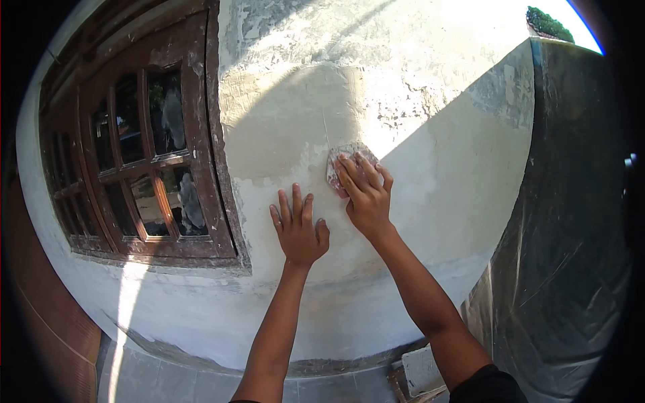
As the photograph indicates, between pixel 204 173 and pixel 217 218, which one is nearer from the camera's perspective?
pixel 204 173

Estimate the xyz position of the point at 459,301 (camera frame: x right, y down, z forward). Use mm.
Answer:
(693, 483, 792)

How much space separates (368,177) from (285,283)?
26.3cm

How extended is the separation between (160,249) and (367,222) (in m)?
0.57

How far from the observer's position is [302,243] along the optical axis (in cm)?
40.9

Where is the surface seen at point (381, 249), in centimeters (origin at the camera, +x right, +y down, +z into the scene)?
(10.9, 7.9, 36.2)

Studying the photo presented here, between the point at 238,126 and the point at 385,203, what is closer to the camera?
the point at 238,126

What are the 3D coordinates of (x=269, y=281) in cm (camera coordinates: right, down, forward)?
(-13.6, 19.4, 50.0)

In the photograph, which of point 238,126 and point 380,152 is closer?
point 238,126

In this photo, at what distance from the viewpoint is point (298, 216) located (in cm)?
39.8

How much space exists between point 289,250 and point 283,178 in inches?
6.01

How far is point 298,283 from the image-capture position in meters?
0.40

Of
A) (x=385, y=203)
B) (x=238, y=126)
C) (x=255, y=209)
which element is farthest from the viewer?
(x=255, y=209)

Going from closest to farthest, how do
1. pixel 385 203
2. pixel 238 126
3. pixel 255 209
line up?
pixel 238 126 < pixel 385 203 < pixel 255 209

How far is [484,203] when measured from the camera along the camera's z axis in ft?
1.55

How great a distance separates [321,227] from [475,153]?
1.373 ft

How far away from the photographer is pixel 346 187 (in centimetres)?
36.0

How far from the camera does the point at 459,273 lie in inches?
24.06

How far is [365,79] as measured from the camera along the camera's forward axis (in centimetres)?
30.9

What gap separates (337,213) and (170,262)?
0.52 m

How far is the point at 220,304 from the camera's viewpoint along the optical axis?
21.39 inches

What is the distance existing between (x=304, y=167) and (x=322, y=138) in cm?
6.2

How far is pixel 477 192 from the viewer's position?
0.45m
